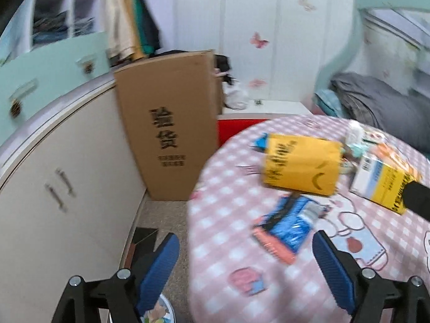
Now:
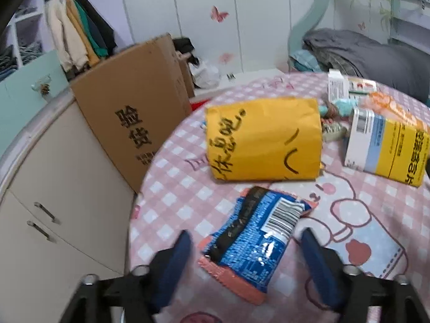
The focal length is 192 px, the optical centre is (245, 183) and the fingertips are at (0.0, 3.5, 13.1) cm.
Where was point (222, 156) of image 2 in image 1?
[274, 168]
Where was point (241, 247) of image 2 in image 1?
[283, 225]
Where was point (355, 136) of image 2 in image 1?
[360, 172]
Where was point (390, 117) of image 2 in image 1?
[387, 162]
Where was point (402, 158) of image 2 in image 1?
[392, 191]
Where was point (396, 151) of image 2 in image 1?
[387, 186]
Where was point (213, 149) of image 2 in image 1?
[270, 162]
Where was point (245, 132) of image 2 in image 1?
[293, 155]
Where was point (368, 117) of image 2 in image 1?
[371, 160]
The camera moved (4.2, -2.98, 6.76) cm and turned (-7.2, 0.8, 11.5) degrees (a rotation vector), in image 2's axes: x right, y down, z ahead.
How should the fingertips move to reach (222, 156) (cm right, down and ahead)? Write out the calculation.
Match in image 1: (274, 168)
Lens distortion: small
Corrected for the turn = (274, 168) rotated by (7.2, -0.8, -11.5) degrees = (266, 138)
Shift in x = 266 - 222 = 44 px
Pixels from centre = 266 - 245 = 21 px
Depth = (focal length × move right - pixels from centre × move ahead) / shift = (192 × 4.2 - 21 × 6.76) / 44 = (806.4 - 141.96) / 44 = 664.44 / 44 = 15.1 cm
Right of the camera = (x - centre x) × depth / focal length = (222 - 245) × 15.1 / 192 = -1.8 cm
Down from the camera = (y - centre y) × depth / focal length = (156 - 183) × 15.1 / 192 = -2.1 cm
Offset = (right, down, depth) - fingertips = (-1.8, -2.1, 15.1) - (0.0, 3.5, 13.1) = (-1.8, -5.6, 2.0) cm
Between the fingers? no
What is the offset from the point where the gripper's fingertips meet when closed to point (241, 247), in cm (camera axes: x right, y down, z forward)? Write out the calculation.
Match in image 1: (283, 225)
Lens distortion: small
Corrected for the turn = (283, 225) rotated by (7.2, -0.8, -11.5) degrees = (285, 192)
Shift in y = 192 - 247 = -55 px
Pixels from centre = 192 - 183 = 9 px
Depth = (focal length × move down - pixels from centre × move ahead) / shift = (192 × (-2.98) - 9 × 6.76) / (-55) = (-572.16 - 60.84) / (-55) = -633 / (-55) = 11.5 cm
Right of the camera ≈ -0.2 cm
Down from the camera ≈ 4.0 cm
Offset = (right, down, depth) - fingertips = (-0.2, 4.0, 11.5) - (0.0, 3.5, 13.1) = (-0.2, 0.5, -1.6) cm
Between the fingers? yes
